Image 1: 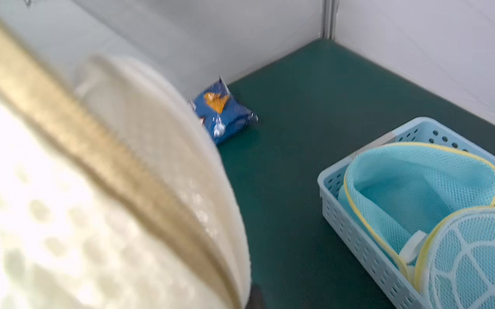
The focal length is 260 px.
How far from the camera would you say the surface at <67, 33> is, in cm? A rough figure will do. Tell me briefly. It's 49 centimetres away.
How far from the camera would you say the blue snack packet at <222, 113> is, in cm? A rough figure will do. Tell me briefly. Close to 57 centimetres.
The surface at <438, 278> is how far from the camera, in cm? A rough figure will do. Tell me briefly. 30 centimetres.
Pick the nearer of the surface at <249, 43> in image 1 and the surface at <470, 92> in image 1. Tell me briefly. The closer one is the surface at <470, 92> in image 1.
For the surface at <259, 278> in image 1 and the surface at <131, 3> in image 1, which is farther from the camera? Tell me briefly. The surface at <131, 3> in image 1 sits farther back.
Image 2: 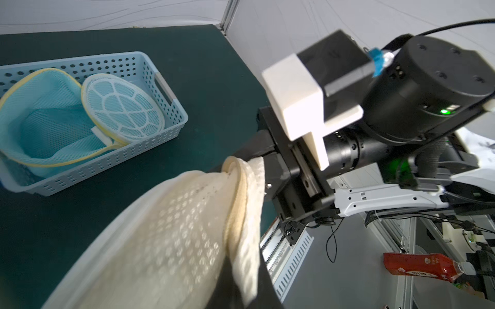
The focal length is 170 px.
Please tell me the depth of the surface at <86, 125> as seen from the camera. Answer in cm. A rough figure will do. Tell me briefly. I'd estimate 36 centimetres.
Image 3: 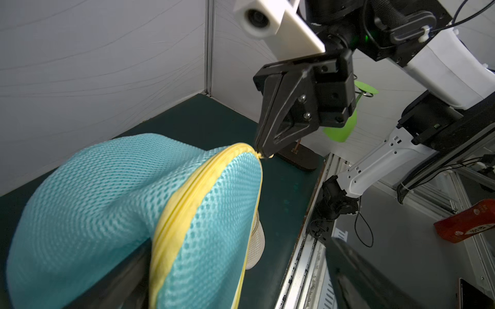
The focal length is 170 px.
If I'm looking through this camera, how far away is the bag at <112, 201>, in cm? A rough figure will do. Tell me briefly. 10 centimetres or so.
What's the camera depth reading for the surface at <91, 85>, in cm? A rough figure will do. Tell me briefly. 53 centimetres.
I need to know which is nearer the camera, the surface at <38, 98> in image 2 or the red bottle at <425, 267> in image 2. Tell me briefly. The surface at <38, 98> in image 2 is in front.
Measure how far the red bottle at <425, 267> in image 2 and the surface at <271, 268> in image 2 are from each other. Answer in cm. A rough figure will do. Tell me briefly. Roughly 53 centimetres in a straight line.
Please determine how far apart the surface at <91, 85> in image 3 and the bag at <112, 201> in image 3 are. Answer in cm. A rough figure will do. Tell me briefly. Straight line: 63 centimetres.
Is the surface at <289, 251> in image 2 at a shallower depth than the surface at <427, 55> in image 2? no
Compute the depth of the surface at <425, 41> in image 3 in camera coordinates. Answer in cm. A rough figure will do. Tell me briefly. Roughly 20 centimetres from the viewpoint.
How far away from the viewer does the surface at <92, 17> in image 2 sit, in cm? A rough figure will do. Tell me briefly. Depth: 48 centimetres.
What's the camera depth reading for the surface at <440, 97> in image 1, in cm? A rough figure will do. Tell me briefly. Roughly 59 centimetres from the viewpoint.
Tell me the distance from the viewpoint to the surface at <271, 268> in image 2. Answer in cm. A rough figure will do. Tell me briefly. The depth is 45 centimetres.
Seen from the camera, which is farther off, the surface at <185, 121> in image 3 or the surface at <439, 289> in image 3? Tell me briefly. The surface at <185, 121> in image 3, it's more distant.
